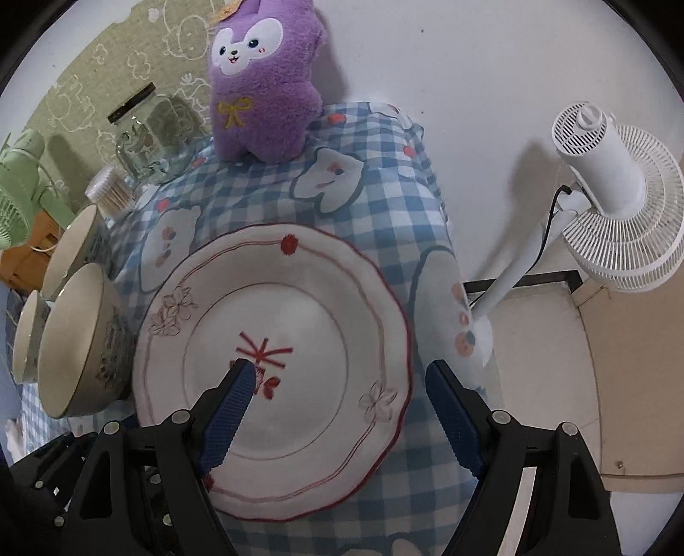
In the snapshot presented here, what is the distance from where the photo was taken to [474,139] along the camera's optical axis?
1.130ft

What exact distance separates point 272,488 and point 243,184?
25.7cm

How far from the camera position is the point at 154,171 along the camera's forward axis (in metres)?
0.26

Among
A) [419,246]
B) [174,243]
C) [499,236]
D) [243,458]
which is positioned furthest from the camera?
[499,236]

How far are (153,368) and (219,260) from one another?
0.294 feet

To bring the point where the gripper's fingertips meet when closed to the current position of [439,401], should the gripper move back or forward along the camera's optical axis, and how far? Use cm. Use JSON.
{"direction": "back", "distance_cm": 3.3}

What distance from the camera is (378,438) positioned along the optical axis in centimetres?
10.5

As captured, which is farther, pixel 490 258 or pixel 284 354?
pixel 490 258

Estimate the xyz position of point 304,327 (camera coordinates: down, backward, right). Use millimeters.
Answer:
(21, -159, -22)

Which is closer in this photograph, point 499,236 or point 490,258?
point 499,236

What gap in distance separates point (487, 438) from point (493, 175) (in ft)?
1.67

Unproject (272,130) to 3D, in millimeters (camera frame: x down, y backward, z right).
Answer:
(-159, -216, -66)

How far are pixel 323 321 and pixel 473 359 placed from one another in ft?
0.32

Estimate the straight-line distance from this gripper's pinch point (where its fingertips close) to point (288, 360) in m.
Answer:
0.04

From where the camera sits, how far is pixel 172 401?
137 millimetres

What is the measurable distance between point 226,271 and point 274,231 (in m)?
0.04

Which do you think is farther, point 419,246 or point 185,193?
point 185,193

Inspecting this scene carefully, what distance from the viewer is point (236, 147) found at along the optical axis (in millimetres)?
238

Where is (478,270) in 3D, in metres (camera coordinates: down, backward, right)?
(-0.074, -0.754, 0.439)

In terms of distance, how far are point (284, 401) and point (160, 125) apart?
0.34m

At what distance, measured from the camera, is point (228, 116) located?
203 mm

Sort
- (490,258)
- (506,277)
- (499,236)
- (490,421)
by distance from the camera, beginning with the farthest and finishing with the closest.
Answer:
1. (490,258)
2. (499,236)
3. (506,277)
4. (490,421)

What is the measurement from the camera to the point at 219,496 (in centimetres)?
9.7

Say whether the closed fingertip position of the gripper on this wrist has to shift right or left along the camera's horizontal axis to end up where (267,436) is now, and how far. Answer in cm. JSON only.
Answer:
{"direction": "left", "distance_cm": 4.4}

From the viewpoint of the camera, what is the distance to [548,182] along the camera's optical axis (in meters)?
0.40

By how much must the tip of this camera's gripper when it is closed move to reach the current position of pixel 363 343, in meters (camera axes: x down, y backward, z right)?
(-0.010, -0.008, 0.011)

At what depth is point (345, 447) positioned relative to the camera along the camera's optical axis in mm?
111
